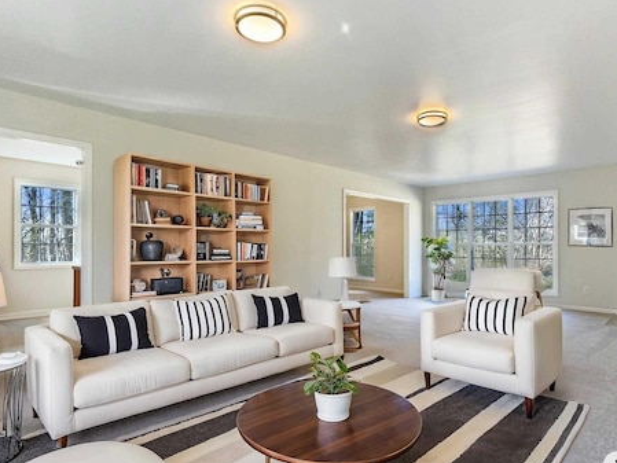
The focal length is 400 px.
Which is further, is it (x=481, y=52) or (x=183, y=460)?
(x=481, y=52)

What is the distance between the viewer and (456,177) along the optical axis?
293 inches

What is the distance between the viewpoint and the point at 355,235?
10.3m

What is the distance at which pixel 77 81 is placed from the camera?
3300mm

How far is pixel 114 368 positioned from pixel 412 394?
6.59 feet

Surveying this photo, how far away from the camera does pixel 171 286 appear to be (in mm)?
4209

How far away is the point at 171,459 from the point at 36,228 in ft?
18.6

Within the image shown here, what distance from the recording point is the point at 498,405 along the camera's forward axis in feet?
8.89

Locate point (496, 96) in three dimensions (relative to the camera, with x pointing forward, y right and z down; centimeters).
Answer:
(336, 161, -115)

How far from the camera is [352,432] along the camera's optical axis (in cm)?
174

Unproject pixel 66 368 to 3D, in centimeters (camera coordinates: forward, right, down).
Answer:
(219, -129, 73)

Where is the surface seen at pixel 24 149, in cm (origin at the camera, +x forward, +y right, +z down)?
(540, -374, -109)

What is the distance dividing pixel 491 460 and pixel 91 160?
414 cm

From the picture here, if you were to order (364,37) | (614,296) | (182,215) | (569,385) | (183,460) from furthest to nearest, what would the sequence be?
(614,296), (182,215), (569,385), (364,37), (183,460)

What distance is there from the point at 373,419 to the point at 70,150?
16.3 ft

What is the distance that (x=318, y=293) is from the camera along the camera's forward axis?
6.30m

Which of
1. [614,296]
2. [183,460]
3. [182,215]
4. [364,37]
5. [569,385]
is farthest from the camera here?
[614,296]

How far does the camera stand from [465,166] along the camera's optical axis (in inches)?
251

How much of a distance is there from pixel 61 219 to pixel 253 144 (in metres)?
3.69

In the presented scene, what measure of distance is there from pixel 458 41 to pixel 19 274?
21.8 ft

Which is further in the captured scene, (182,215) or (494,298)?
(182,215)

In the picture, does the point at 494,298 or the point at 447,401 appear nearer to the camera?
the point at 447,401

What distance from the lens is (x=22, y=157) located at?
595 centimetres
